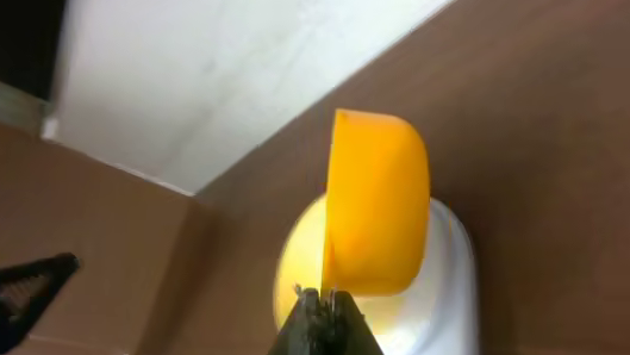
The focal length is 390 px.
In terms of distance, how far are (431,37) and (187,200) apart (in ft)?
2.697

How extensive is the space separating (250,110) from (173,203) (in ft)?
1.536

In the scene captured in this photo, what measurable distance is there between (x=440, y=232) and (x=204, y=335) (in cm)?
48.3

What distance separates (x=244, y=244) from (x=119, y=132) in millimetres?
438

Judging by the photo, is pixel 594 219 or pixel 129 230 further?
pixel 129 230

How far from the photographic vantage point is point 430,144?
37.6 cm

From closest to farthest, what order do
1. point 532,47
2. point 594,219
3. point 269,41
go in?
point 594,219 → point 532,47 → point 269,41

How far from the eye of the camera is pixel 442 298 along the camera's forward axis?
0.254m

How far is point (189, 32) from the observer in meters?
0.575

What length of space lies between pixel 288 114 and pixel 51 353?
683mm

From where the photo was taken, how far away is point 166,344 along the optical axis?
2.448 ft

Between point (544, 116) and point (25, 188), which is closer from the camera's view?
point (544, 116)

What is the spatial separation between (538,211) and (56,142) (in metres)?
1.042

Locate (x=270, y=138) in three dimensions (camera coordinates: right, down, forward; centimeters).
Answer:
(-8.5, -7.6, 76.6)

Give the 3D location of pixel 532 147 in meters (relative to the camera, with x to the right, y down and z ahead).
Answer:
(0.163, -0.023, 0.280)

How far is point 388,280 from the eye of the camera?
4.35 inches

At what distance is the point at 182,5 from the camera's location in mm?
534

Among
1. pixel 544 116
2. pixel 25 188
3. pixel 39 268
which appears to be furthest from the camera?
pixel 25 188

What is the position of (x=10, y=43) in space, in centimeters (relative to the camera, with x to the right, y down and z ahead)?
(-62.9, -27.7, 81.2)

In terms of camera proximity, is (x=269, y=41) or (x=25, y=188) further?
(x=25, y=188)

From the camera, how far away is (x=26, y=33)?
2.542 ft

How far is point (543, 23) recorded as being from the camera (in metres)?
0.321

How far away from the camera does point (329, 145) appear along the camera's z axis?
21.66 inches
